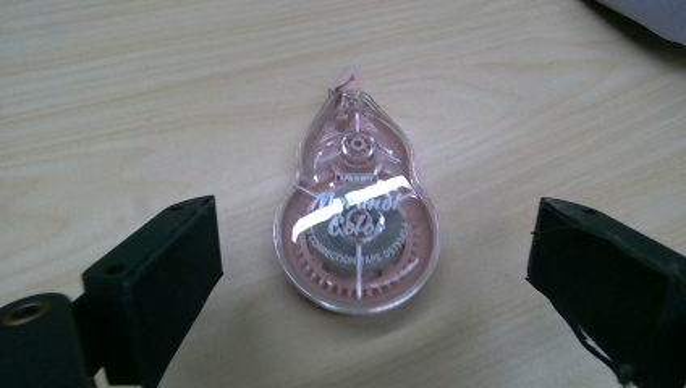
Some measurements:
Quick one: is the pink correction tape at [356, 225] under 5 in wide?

Yes

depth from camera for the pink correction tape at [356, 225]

10.5 cm

